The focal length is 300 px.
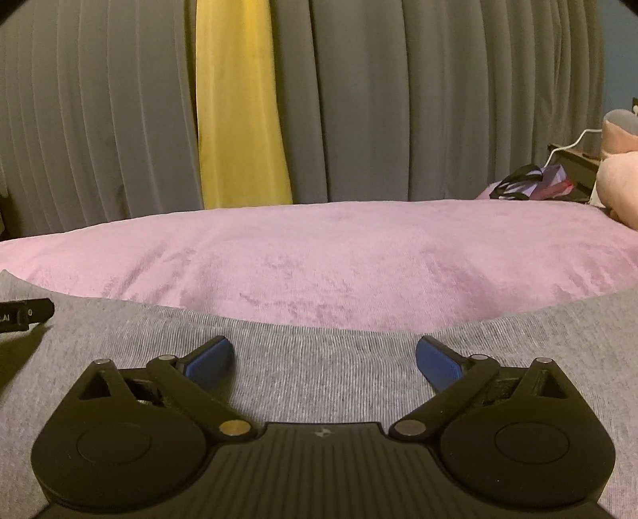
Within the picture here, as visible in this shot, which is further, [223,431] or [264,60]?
[264,60]

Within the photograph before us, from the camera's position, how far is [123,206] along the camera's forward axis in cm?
97.4

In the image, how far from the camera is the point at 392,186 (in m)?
1.020

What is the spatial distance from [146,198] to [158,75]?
0.467 metres

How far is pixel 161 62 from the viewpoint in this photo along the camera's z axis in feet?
2.338

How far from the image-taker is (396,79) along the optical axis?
80.3 cm

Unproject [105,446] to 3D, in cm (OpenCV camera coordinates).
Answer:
(-4.5, 3.5, 4.1)

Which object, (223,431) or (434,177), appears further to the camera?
(434,177)

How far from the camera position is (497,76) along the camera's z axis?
77.9 cm

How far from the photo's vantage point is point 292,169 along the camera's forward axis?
3.122 feet

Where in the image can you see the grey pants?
(339, 371)

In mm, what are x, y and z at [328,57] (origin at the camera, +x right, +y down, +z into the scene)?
(15, -690, 762)

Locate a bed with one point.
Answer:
(339, 260)

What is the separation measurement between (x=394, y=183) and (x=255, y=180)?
0.488 m

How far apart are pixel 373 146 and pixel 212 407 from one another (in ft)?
3.315

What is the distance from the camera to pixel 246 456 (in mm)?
49

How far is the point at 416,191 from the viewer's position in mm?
1039

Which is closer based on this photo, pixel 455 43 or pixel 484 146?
pixel 455 43

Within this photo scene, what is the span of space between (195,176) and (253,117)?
28.8 centimetres
